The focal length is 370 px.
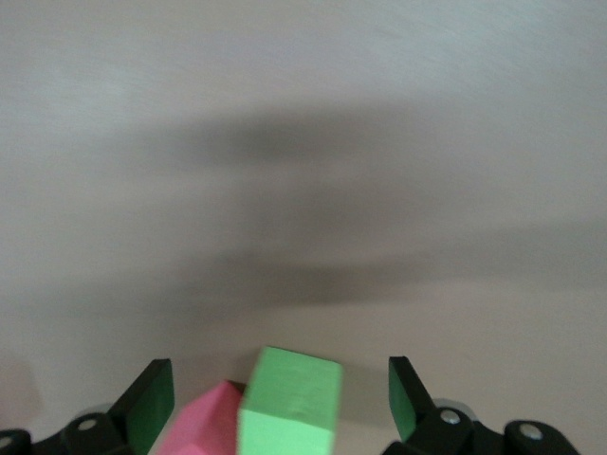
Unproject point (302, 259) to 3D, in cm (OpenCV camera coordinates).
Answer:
(-0.3, 2.0, 24.9)

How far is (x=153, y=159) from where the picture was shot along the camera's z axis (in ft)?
0.790

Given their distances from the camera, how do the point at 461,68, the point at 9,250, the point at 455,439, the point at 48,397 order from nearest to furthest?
the point at 455,439
the point at 461,68
the point at 9,250
the point at 48,397

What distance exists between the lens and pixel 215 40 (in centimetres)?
20.6

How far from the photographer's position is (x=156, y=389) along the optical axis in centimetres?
13.1

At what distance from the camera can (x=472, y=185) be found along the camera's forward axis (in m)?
0.211

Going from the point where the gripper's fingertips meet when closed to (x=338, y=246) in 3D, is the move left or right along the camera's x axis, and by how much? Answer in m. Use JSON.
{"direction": "right", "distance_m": 0.032}

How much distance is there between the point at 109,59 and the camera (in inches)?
8.69

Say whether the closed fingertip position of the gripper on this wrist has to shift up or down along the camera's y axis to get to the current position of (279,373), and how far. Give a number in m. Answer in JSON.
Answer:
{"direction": "down", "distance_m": 0.045}

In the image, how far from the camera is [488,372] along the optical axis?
0.256 meters

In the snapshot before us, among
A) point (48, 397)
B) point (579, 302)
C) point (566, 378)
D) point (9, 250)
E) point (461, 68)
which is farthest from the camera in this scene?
point (48, 397)

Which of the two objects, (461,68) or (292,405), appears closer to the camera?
(461,68)

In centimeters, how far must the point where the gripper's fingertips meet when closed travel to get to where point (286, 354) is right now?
12.3

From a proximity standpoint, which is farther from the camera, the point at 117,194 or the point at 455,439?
the point at 117,194

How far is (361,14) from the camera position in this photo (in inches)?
7.41

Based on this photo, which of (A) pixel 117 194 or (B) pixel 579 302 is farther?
(A) pixel 117 194

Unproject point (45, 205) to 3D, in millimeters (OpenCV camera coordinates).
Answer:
(-195, -18, 271)

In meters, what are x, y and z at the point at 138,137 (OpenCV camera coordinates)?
(-0.108, -0.059, 0.237)

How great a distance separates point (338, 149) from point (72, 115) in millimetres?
176

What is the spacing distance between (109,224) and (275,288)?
130 mm

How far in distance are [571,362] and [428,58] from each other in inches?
8.55

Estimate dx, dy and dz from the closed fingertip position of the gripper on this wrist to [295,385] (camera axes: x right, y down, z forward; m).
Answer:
(0.003, 0.050, 0.093)

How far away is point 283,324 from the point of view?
0.893ft

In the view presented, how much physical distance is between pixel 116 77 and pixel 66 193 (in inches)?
3.81

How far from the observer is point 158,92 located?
22.3 centimetres

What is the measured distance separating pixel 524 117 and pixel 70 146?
28.2 cm

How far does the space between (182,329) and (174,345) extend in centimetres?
2.1
